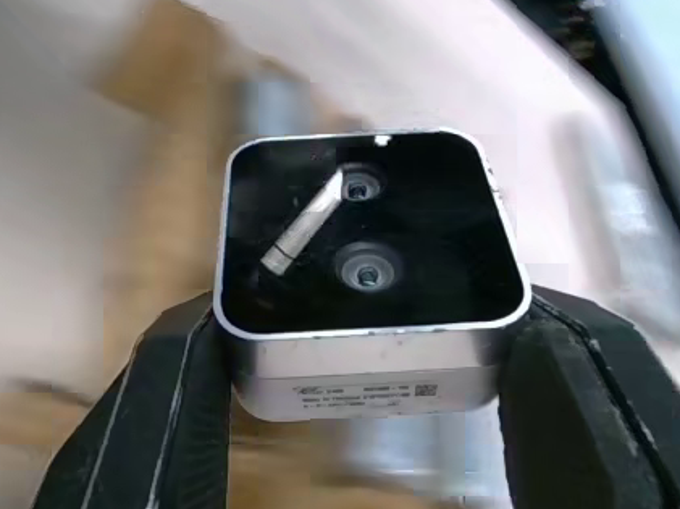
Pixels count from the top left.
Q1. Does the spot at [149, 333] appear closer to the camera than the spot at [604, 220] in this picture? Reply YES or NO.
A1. YES

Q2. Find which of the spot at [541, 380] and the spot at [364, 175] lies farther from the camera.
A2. spot at [364, 175]

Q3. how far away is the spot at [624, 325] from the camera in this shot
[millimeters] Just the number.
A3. 80

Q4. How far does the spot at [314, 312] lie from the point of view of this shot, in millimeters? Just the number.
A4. 86

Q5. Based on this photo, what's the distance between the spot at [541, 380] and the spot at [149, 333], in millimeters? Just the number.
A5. 49

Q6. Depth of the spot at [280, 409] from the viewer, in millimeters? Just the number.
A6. 95

